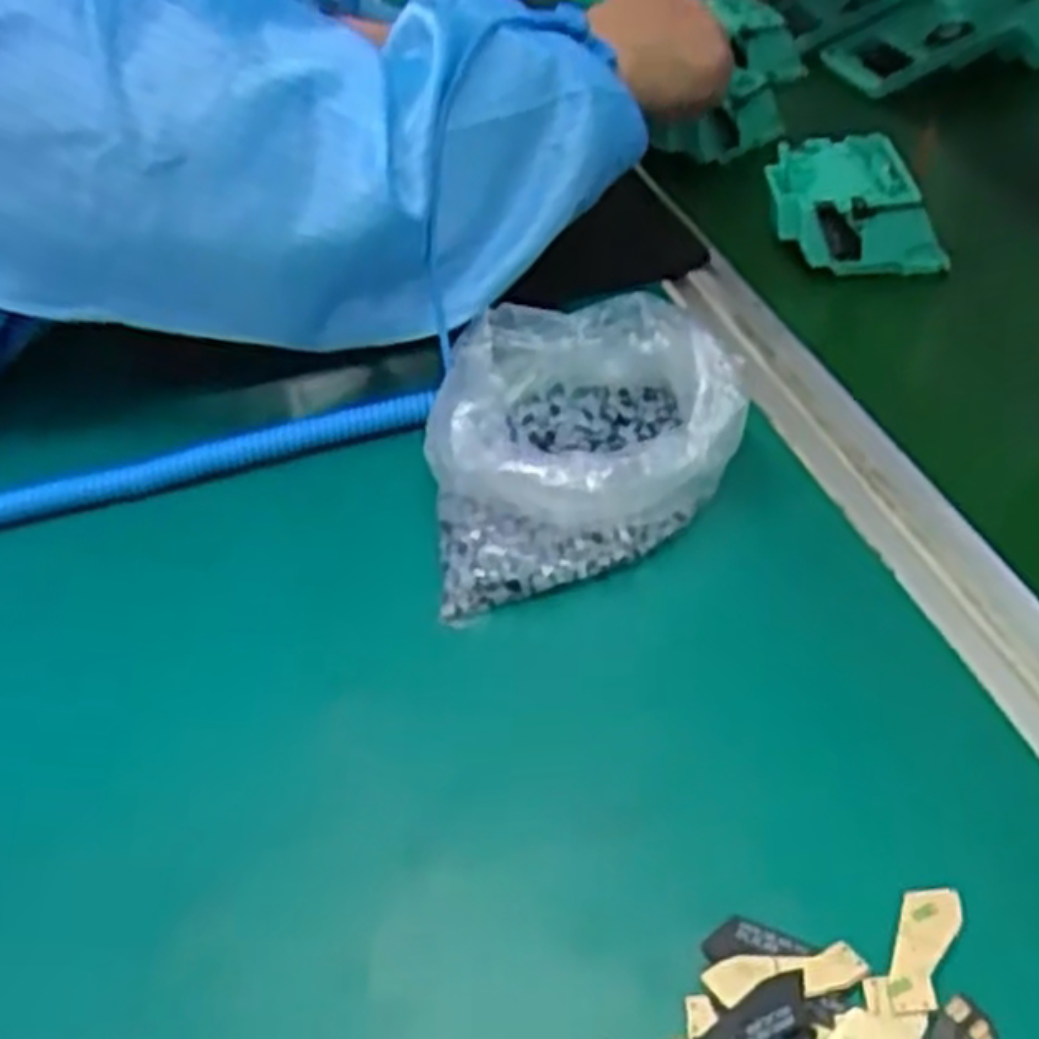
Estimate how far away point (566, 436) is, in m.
0.413
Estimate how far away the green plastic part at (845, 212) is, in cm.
60.0
